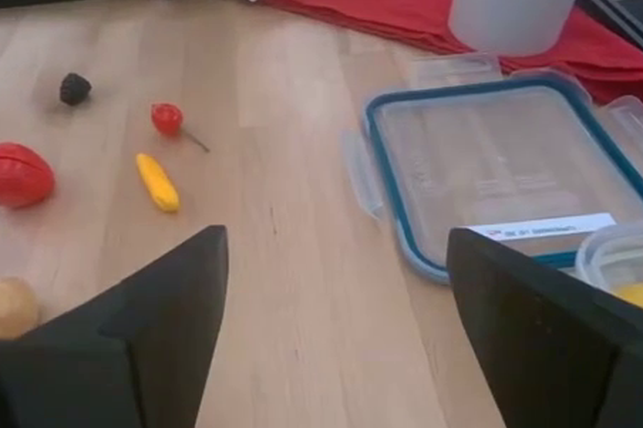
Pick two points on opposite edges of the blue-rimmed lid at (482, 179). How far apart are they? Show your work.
Real span ~ 16.8 cm
Endpoints: (387, 191), (627, 161)
Span in pixels = sqrt((627 - 387)**2 + (191 - 161)**2) = 242 px
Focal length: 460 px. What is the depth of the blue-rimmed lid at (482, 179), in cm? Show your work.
Depth = focal length * real span / span in pixels = 460 * 16.8 / 242 = 31.9 cm
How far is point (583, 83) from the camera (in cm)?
36.6
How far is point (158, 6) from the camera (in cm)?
51.2
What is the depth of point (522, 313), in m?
0.077
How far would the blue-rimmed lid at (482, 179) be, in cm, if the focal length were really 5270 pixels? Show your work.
Depth = focal length * real span / span in pixels = 5270 * 16.8 / 242 = 365.9 cm
